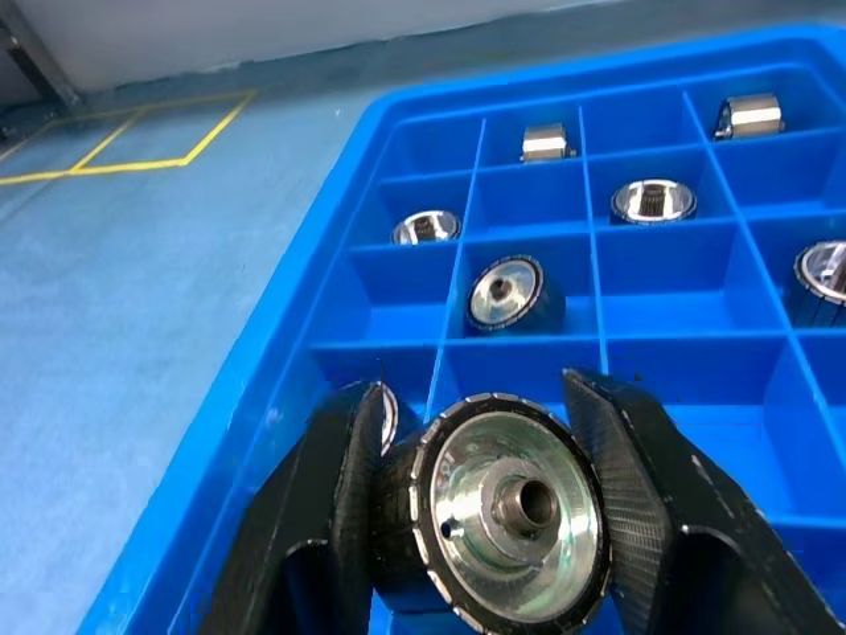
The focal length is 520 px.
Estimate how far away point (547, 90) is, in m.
0.281
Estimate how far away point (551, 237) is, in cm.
20.6
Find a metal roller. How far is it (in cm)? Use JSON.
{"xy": [489, 536], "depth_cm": 7.9}
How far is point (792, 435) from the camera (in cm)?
14.6
